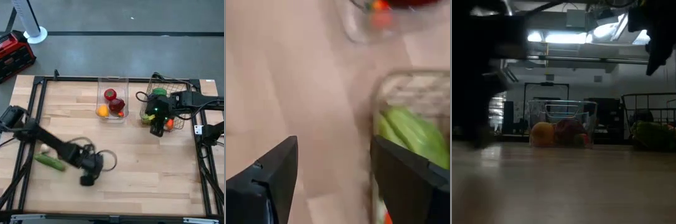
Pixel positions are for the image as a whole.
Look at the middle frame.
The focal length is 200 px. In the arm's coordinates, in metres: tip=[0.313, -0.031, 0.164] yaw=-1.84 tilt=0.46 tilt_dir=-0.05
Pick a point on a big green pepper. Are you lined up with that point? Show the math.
Big green pepper: at (416, 133)
Where the gripper would land: (333, 135)
Error right in the image ≈ 0.085 m
Error up in the image ≈ 0.006 m
Image right, in the arm's axes = (cos(yaw), sin(yaw)) = (cos(-1.84), sin(-1.84)) = (-0.266, -0.964)
Image up, in the arm's axes = (-sin(yaw), cos(yaw)) = (0.964, -0.266)
Move = error right * image right + error up * image up = 0.085 * (-0.266, -0.964) + 0.006 * (0.964, -0.266) = (-0.017, -0.084) m
Goal = tip + move = (0.313, -0.031) + (-0.017, -0.084) = (0.296, -0.115) m
Distance to move = sqrt((-0.017)^2 + (-0.084)^2) = 0.086 m
Lined up (within 0.02 m)? 0.086 >= 0.02, so no
